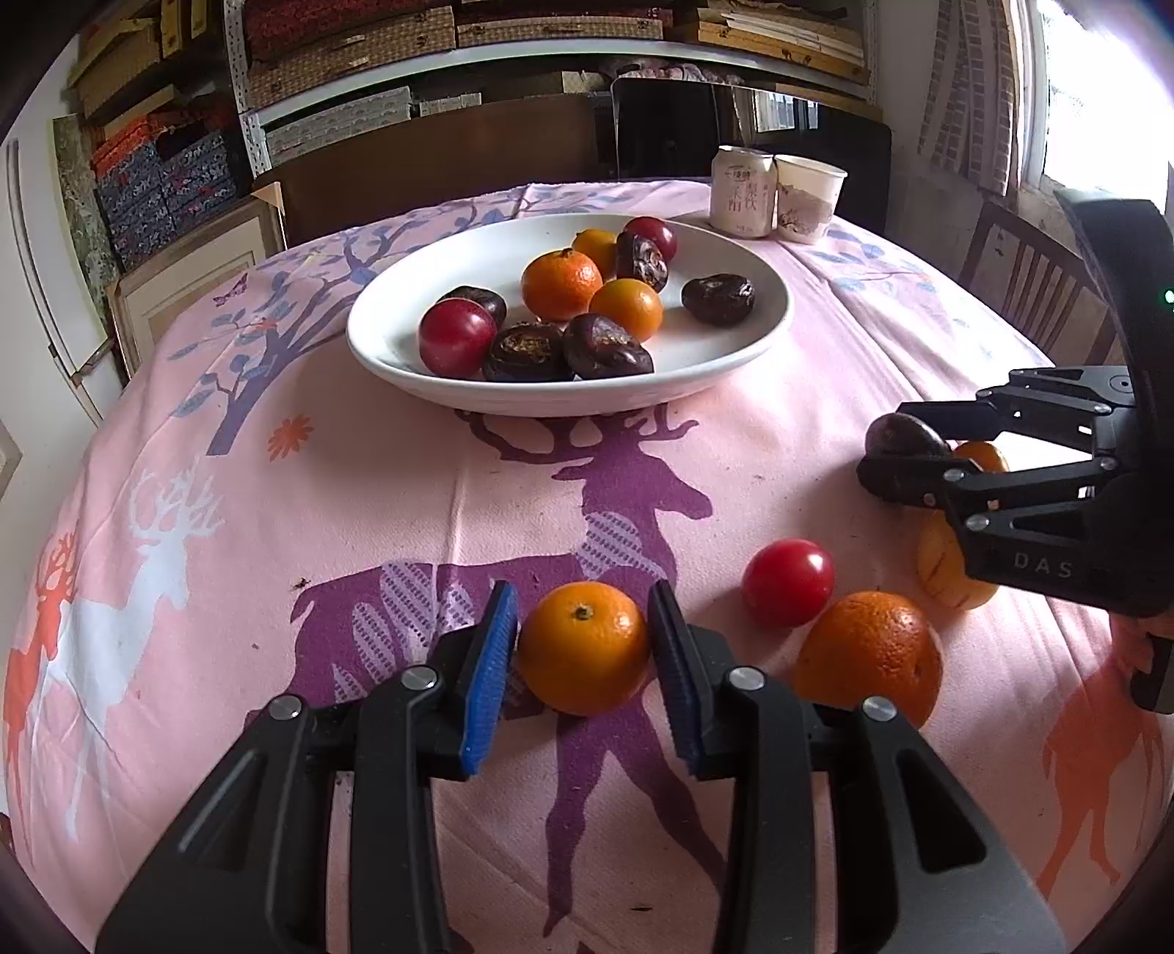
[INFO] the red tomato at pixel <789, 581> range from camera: 119 millimetres
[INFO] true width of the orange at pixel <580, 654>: 32 millimetres
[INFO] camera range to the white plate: 222 millimetres
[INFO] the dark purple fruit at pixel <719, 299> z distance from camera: 223 millimetres
